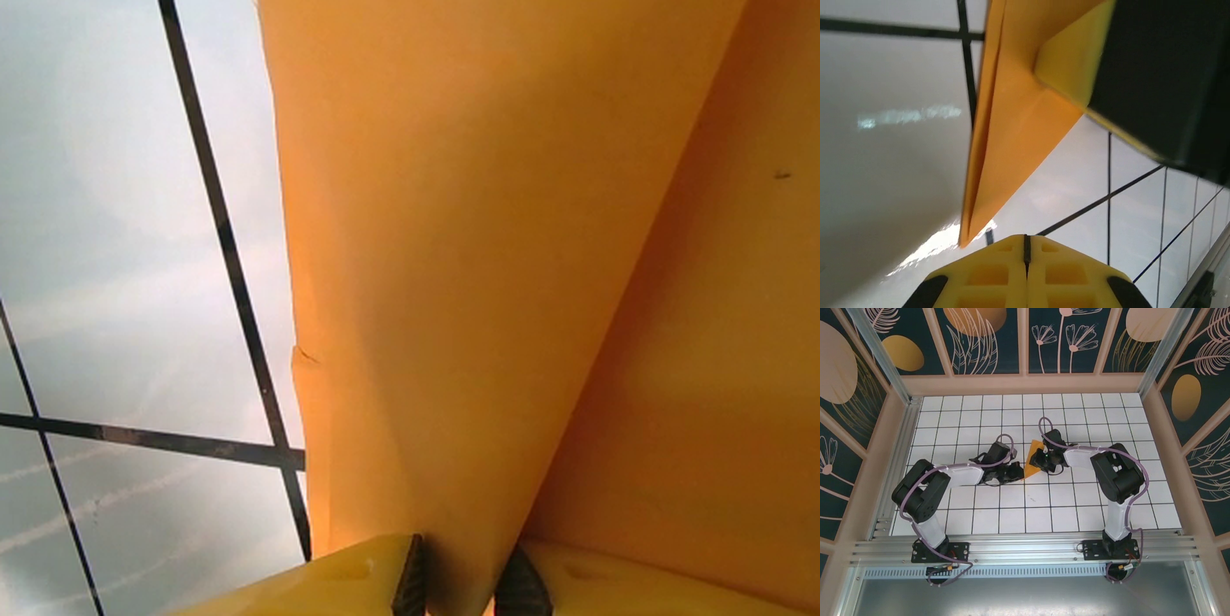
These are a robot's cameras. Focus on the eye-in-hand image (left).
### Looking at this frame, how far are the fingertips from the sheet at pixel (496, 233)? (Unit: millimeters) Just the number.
48

